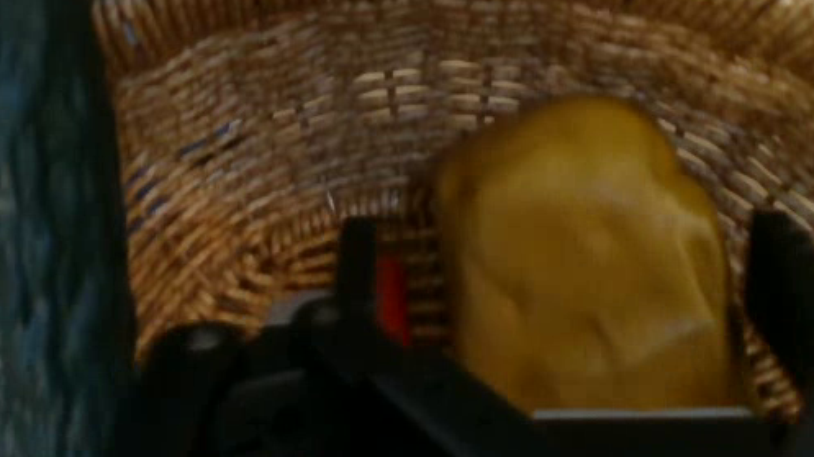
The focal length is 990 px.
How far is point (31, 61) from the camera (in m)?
0.15
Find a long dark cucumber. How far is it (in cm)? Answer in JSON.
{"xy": [7, 149], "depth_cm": 15.4}
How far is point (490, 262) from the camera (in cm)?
18.2
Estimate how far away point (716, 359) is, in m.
0.17
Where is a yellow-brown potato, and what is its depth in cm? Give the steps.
Position in the image: (580, 254)
Opposite edges: (448, 283), (725, 240)
Span in the image = √((725 − 448)² + (283 − 240)²) = 280 px
Actual span ≈ 5.0 cm
Depth = focal length × actual span / span in the image = 990 × 5.0 / 280 = 17.7 cm
